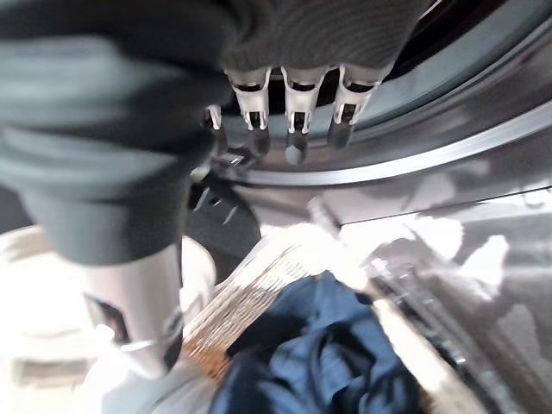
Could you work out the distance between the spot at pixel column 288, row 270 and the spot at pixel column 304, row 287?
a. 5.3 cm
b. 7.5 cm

a. 5.3 cm

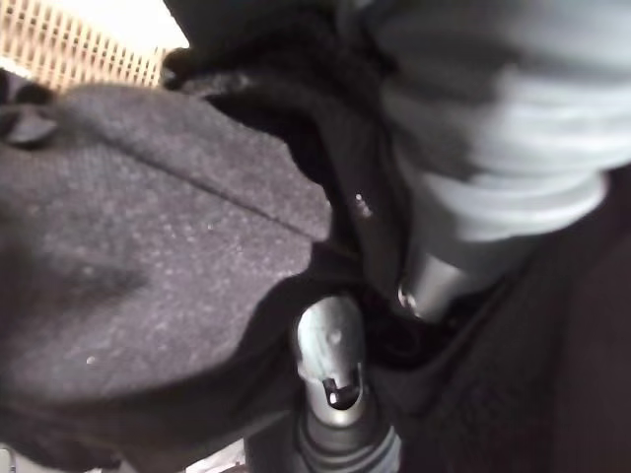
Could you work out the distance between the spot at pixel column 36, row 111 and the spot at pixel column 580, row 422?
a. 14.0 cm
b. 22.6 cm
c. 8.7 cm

a. 14.0 cm

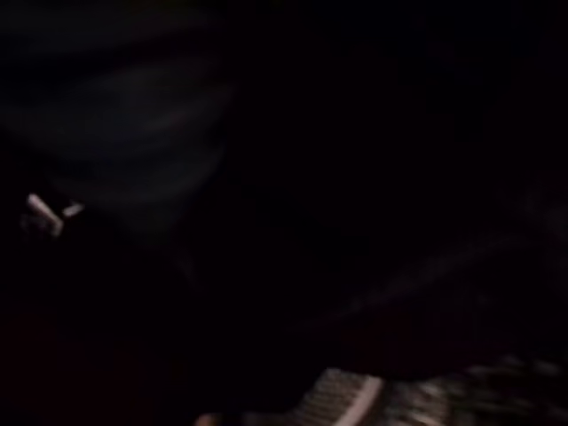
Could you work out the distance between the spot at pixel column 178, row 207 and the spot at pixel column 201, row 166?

1.1 cm

